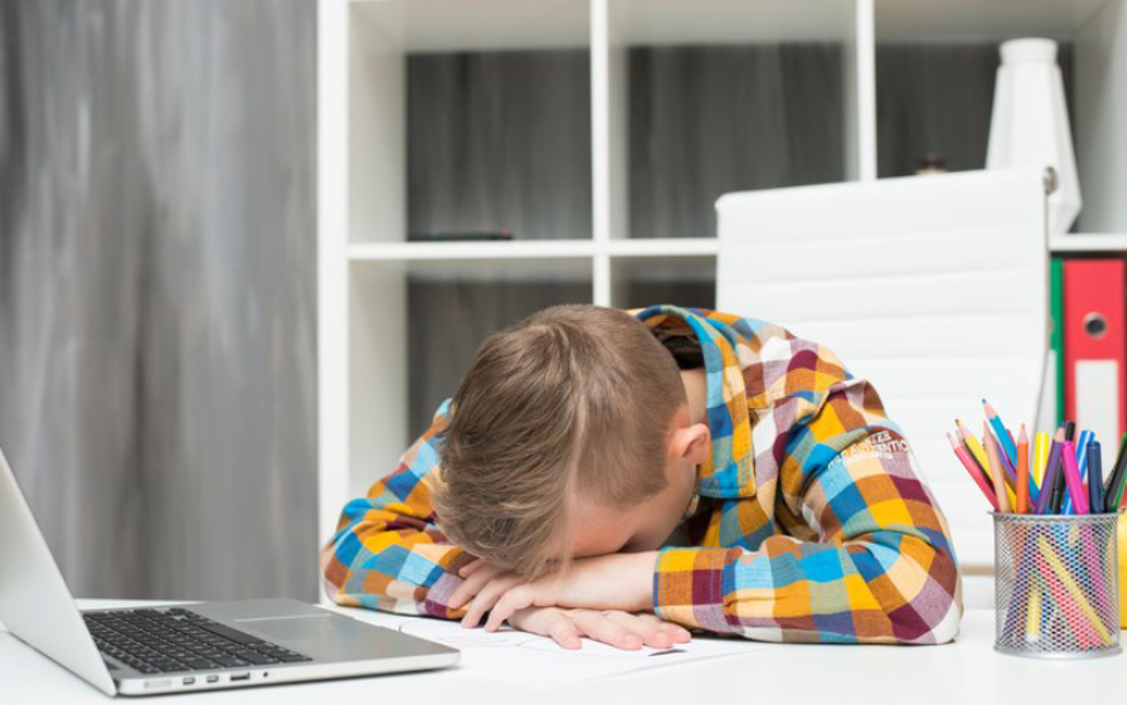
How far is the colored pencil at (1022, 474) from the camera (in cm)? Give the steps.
Edges: (1023, 424), (1022, 513)
Actual size across the view ≈ 5.7 cm
Size in pixels = √((1023 − 1022)² + (513 − 424)²) = 89 px
Focal length ≈ 1230 px
Depth = focal length × actual size ÷ size in pixels = 1230 × 5.7 ÷ 89 = 78.8 cm
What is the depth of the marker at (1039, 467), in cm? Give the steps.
Edges: (1042, 431), (1035, 494)
Actual size across the view ≈ 4.2 cm
Size in pixels = √((1042 − 1035)² + (494 − 431)²) = 63 px
Depth = focal length × actual size ÷ size in pixels = 1230 × 4.2 ÷ 63 = 82.0 cm
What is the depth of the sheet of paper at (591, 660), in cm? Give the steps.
Edges: (380, 622), (756, 651)
Actual size across the view ≈ 24.5 cm
Size in pixels = √((756 − 380)² + (651 − 622)²) = 377 px
Depth = focal length × actual size ÷ size in pixels = 1230 × 24.5 ÷ 377 = 79.9 cm
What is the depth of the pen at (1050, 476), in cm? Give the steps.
Edges: (1064, 427), (1047, 513)
Actual size across the view ≈ 5.6 cm
Size in pixels = √((1064 − 1047)² + (513 − 427)²) = 88 px
Depth = focal length × actual size ÷ size in pixels = 1230 × 5.6 ÷ 88 = 78.3 cm
